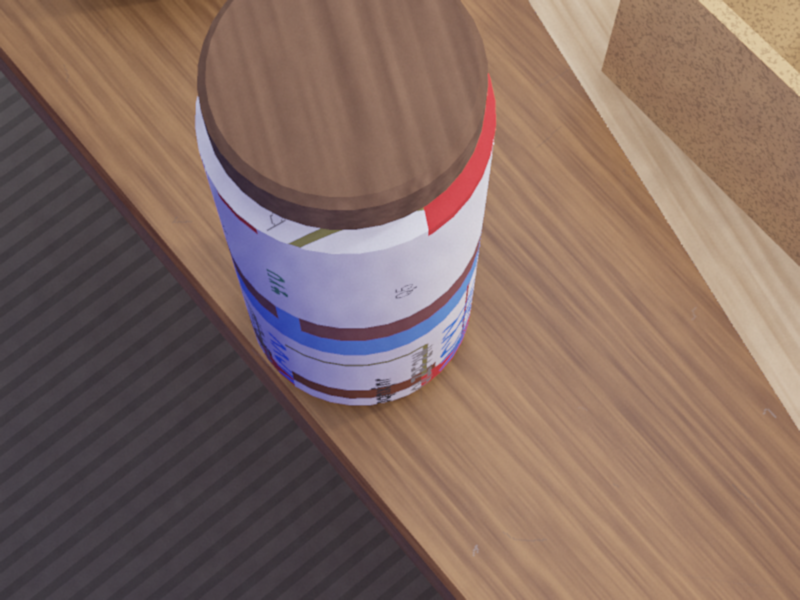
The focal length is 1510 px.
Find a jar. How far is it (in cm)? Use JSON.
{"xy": [350, 182], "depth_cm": 30.3}
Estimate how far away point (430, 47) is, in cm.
31.3
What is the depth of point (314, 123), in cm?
30.8
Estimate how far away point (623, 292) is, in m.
0.455
